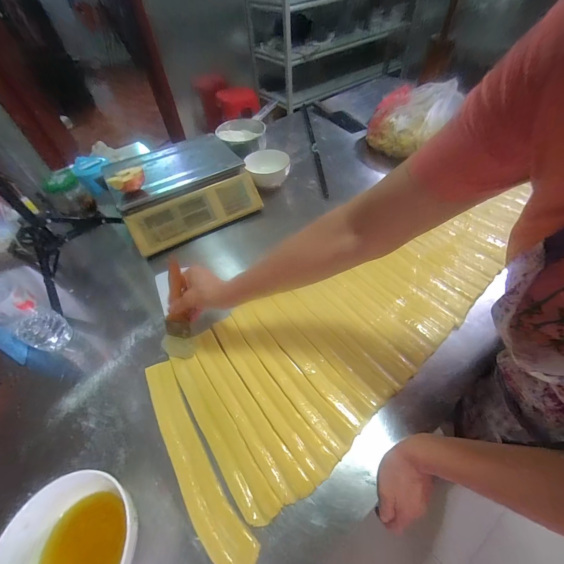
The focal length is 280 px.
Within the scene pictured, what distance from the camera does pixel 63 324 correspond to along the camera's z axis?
0.56 m

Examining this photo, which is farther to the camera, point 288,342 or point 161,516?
point 288,342

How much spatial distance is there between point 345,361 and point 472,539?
0.98 meters

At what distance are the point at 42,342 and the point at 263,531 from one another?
49.7 centimetres

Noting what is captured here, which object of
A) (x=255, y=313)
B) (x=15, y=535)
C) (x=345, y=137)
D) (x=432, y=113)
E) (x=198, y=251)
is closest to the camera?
(x=15, y=535)

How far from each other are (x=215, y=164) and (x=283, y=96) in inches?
83.46

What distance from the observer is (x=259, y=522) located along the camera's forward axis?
36.0 centimetres

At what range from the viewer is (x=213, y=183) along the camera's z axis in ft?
2.35

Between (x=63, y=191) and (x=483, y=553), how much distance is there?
1.68 meters

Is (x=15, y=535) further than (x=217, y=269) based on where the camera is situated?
No

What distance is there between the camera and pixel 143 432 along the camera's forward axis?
44.9cm

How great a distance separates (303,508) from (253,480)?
0.07m

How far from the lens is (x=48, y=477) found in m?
0.41

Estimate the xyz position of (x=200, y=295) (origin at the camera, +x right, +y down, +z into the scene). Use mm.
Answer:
(-129, 22, 441)

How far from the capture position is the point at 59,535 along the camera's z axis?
33.2 cm

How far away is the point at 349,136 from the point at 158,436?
3.487 ft

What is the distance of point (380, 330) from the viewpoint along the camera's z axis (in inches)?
20.69

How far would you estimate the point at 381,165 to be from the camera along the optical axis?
0.86 m

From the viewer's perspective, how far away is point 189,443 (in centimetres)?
43.3

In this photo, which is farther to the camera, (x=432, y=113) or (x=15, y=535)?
(x=432, y=113)

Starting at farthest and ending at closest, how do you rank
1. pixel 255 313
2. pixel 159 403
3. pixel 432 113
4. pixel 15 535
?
pixel 432 113
pixel 255 313
pixel 159 403
pixel 15 535

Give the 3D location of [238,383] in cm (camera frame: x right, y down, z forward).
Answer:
(-7.4, 17.5, 48.1)

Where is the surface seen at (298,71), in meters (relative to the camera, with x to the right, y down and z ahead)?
(0.136, -1.771, 2.344)
